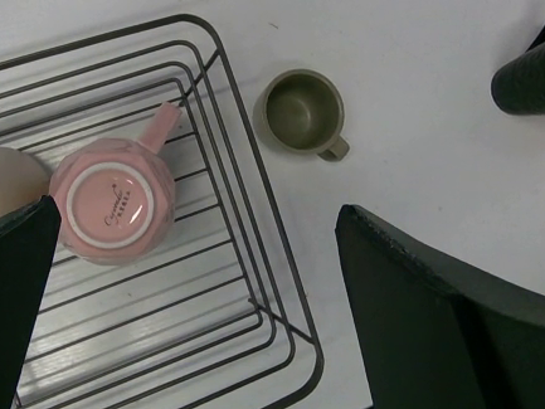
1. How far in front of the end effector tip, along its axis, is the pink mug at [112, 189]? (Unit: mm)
roughly 75mm
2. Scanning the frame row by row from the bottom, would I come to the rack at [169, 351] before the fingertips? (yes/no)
yes
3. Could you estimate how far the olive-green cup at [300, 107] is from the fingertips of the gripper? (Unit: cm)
roughly 28.9cm
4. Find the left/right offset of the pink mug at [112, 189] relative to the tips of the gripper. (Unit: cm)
left by 5.2cm
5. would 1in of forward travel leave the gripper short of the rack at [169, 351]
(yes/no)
yes
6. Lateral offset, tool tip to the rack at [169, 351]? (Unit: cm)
left by 3.3cm
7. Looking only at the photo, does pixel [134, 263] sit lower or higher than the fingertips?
lower
